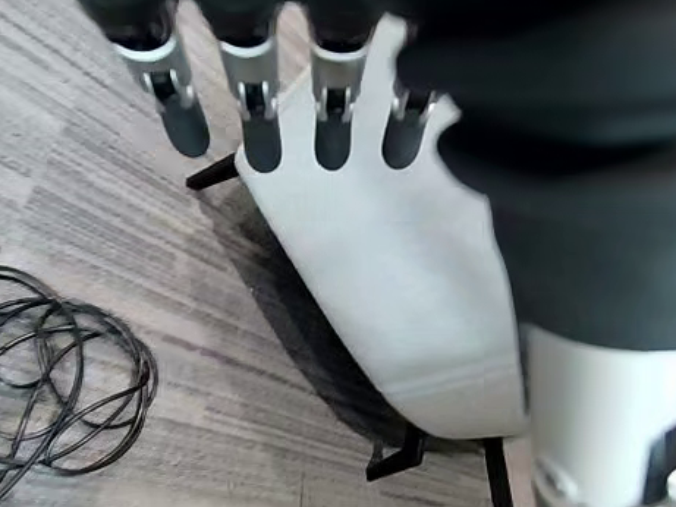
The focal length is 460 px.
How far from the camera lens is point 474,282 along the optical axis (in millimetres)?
514

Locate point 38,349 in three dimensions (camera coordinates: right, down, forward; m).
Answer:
(-0.335, 0.106, 0.478)

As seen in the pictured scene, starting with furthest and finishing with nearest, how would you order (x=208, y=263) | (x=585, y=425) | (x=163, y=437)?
1. (x=208, y=263)
2. (x=163, y=437)
3. (x=585, y=425)

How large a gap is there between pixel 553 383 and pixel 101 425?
551 mm

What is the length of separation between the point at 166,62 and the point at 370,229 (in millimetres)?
454

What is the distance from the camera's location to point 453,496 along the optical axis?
99.5 cm

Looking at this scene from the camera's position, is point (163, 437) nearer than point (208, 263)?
Yes

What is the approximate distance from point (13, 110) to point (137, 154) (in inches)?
6.36

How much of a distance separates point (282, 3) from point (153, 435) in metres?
0.575

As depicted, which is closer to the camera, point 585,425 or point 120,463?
point 585,425

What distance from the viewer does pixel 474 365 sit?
1.833ft

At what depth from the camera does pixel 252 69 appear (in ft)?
0.442

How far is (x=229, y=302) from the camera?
71.9 centimetres

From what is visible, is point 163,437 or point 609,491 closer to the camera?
point 609,491

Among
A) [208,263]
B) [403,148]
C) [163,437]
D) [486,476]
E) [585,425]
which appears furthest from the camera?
[486,476]

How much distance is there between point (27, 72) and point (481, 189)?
0.721 metres

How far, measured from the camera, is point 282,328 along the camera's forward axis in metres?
0.786

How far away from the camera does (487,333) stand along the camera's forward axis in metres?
0.531

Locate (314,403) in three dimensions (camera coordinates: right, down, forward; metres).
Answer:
(-0.041, 0.265, 0.771)

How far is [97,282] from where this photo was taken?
0.564m

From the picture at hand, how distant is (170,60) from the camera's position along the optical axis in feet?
0.382

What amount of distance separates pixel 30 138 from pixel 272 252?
1.325ft

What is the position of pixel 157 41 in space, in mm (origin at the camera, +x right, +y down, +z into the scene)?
(-40, -46, 106)
